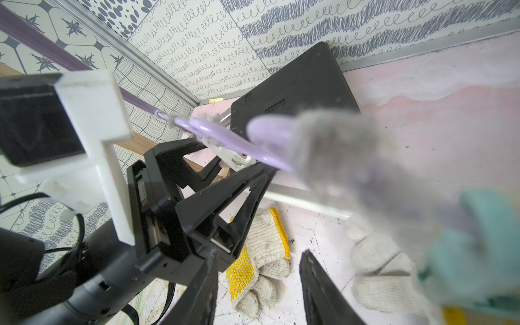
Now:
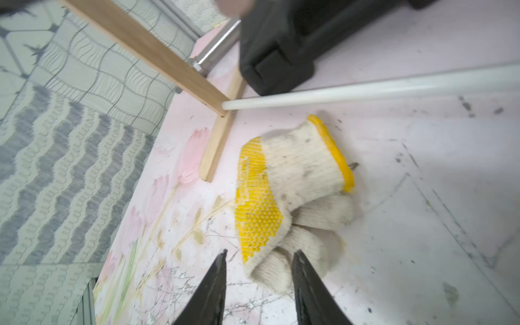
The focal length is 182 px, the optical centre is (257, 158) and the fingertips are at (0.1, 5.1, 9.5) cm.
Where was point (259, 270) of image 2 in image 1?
[240, 304]
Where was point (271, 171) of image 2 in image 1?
[248, 241]
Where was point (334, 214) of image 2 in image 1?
[280, 270]
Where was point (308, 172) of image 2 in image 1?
[268, 245]
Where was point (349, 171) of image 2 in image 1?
[287, 247]
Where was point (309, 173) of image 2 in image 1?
[268, 245]
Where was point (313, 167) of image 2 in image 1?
[270, 242]
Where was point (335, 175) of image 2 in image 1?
[281, 249]
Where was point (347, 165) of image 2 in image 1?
[288, 242]
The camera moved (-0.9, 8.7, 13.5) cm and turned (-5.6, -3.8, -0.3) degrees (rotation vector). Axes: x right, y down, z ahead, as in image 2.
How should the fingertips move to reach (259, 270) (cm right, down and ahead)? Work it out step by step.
In image 1: (240, 304)
Lens distortion: small
With the camera's turn undone = (240, 304) rotated by (5.6, 3.8, 0.3) degrees = (252, 276)
Shift in x = 252 − 259 = -7 px, too small to triangulate
Depth by eye ≈ 16.5 cm
Right of the camera ≈ 0.2 cm
Down from the camera ≈ 9.4 cm
Offset = (right, down, depth) − fingertips = (0.2, 9.4, 16.5) − (0.1, 5.1, 9.5) = (0.1, 4.3, 7.0) cm
Would closing now pinch that exact spot? no
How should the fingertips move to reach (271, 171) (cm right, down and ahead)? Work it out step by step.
In image 1: (248, 241)
Lens distortion: small, but non-square pixels can throw off triangulation
Depth by eye ≈ 17.8 cm
Right of the camera ≈ 1.4 cm
Down from the camera ≈ 1.1 cm
Offset = (right, down, depth) − fingertips = (1.4, 1.1, 17.8) − (0.1, 5.1, 9.5) = (1.3, -4.0, 8.3) cm
Would closing now pinch that exact spot? no
